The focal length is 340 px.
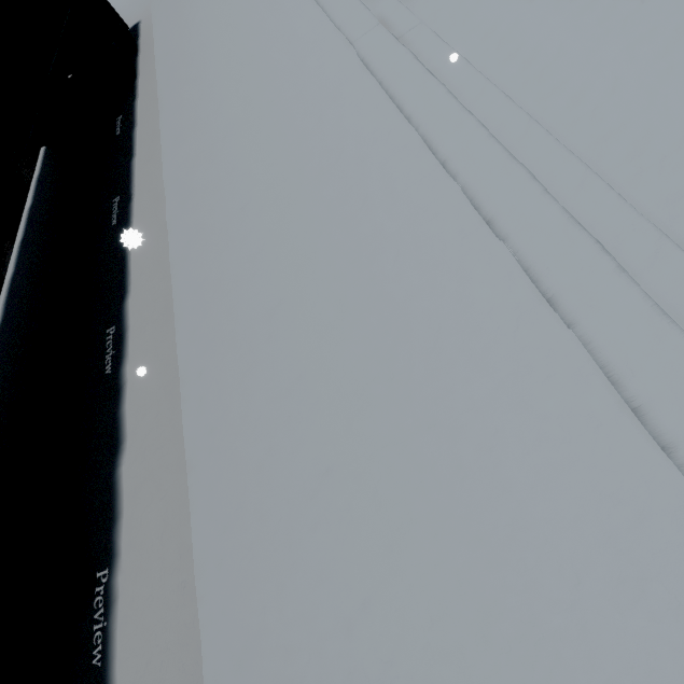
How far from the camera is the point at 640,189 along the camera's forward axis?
2132 millimetres

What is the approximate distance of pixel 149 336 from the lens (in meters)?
3.82

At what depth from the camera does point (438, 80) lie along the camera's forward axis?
2.80 m

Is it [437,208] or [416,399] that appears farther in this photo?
[437,208]

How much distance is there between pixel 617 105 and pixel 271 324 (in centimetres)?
289

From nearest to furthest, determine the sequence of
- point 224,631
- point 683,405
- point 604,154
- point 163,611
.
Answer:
point 683,405, point 224,631, point 604,154, point 163,611

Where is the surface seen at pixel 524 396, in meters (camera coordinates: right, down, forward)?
(0.91, 0.27, 1.72)

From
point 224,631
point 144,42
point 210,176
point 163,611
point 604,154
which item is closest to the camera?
point 224,631

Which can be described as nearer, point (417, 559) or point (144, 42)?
point (417, 559)

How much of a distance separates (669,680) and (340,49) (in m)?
4.96

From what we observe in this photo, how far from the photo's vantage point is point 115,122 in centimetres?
665

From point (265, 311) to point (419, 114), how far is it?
1951 mm

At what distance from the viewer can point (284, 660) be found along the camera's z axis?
171 cm

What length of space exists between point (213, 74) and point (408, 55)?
2.93 meters

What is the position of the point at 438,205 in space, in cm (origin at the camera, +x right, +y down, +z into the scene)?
(66, -93, 235)

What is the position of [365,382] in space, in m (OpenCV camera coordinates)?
(0.14, 0.25, 2.10)

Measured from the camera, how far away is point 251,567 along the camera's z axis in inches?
76.6

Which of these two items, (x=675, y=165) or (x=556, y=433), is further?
(x=675, y=165)

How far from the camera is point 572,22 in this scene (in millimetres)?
2832

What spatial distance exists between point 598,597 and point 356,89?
3.91m

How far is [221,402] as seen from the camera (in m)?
2.48

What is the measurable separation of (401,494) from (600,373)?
113 cm

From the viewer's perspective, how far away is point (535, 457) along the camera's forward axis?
1608 mm
